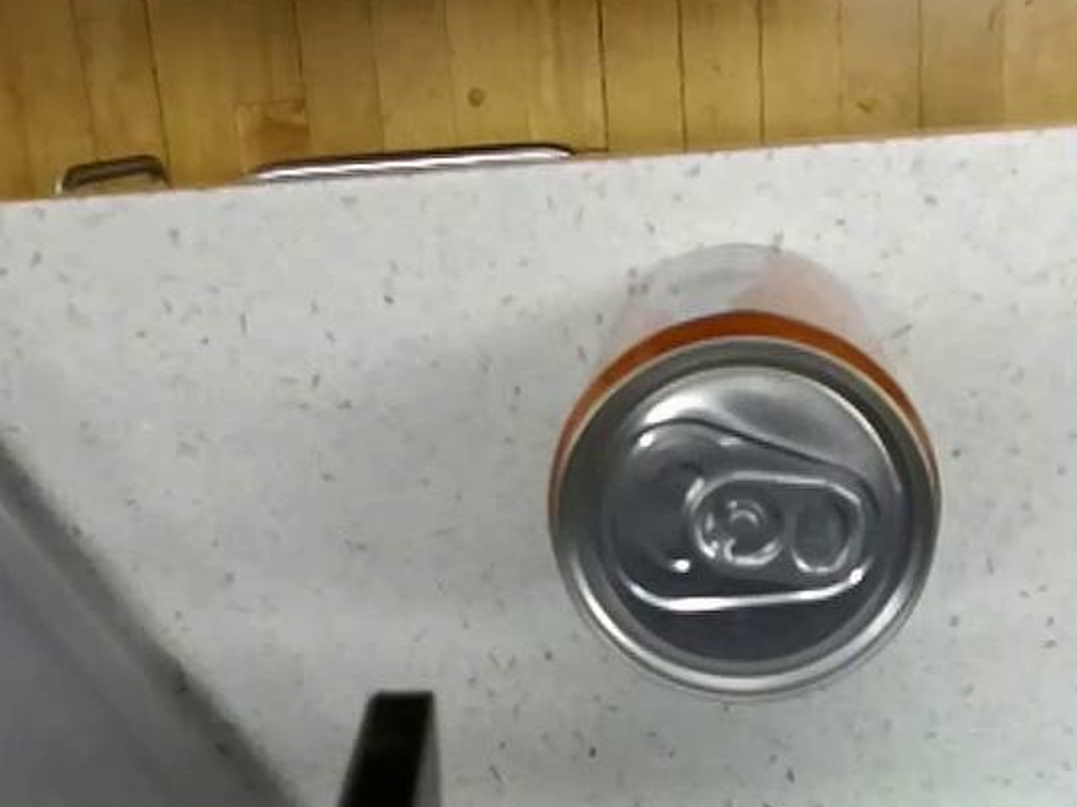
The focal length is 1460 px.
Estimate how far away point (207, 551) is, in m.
0.33
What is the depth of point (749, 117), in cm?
110.5
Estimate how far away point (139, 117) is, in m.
1.15
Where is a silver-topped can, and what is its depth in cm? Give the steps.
Position in the image: (745, 467)
Endpoints: (584, 394), (929, 563)
Size in the image = √((929 − 584)² + (563 − 394)²) = 384 px
Physical size ≈ 5.4 cm
Distance from the camera = focal length × physical size ÷ size in the image = 1460 × 5.4 ÷ 384 = 20.5 cm
